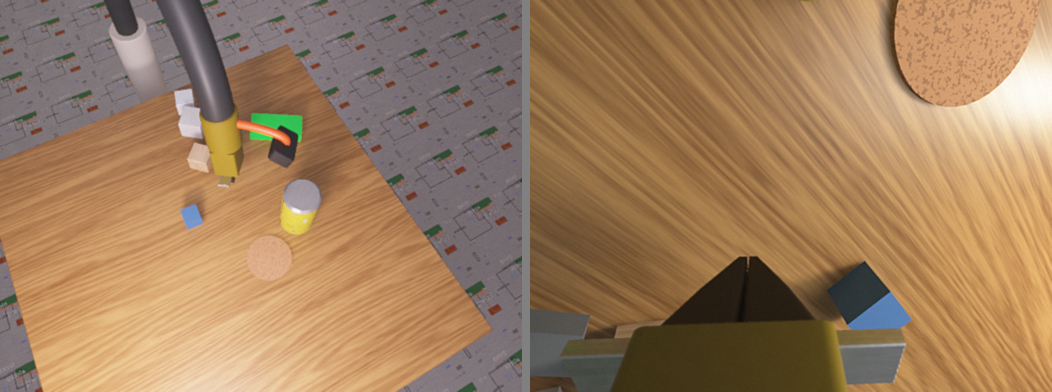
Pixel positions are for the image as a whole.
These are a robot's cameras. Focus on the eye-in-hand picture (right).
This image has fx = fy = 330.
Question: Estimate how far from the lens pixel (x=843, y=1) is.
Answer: 15.3 cm from the camera.

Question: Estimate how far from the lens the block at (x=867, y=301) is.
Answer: 19.5 cm from the camera.

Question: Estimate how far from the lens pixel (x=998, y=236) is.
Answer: 24.6 cm from the camera.

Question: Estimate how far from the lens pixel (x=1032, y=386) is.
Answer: 35.4 cm from the camera.

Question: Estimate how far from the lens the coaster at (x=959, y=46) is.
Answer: 17.3 cm from the camera.

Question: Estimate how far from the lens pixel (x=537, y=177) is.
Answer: 14.6 cm from the camera.

